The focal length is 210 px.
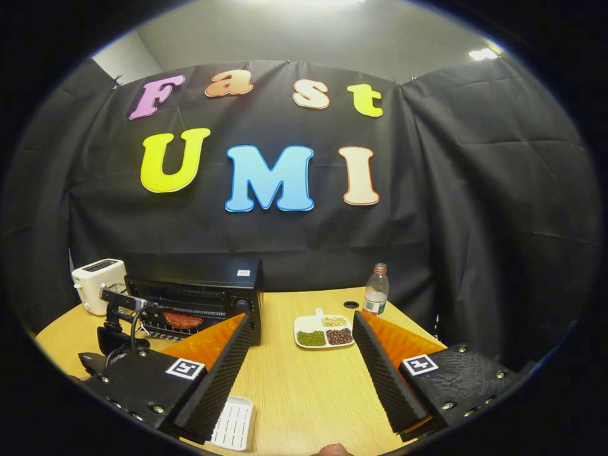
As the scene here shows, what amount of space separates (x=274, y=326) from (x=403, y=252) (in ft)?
2.151

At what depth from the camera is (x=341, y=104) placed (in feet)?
2.604

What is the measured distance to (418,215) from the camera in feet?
2.799

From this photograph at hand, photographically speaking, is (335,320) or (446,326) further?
(446,326)

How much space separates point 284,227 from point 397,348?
2.243ft

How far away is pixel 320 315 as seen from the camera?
20.87 inches

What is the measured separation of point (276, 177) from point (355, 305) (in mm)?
582

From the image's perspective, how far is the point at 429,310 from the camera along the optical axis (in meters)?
0.792

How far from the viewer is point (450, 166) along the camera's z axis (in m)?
0.733

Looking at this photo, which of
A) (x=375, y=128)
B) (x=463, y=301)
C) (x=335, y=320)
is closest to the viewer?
(x=335, y=320)

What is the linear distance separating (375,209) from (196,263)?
700 millimetres

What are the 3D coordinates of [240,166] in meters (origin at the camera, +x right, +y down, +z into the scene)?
(-0.238, -0.266, 0.713)

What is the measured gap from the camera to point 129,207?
634mm

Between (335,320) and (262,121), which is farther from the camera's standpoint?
(262,121)

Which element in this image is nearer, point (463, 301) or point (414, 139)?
point (463, 301)

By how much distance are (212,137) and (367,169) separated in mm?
658

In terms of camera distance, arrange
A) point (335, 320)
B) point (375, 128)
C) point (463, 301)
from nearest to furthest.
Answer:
point (335, 320), point (463, 301), point (375, 128)

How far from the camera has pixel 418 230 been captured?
2.804 ft

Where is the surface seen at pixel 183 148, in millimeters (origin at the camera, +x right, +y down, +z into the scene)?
(-490, -373, 671)

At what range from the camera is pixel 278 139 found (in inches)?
29.05

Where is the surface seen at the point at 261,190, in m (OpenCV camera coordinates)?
(-0.154, -0.158, 0.729)

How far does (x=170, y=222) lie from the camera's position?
68.0 cm

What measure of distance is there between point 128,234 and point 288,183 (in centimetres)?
73.5
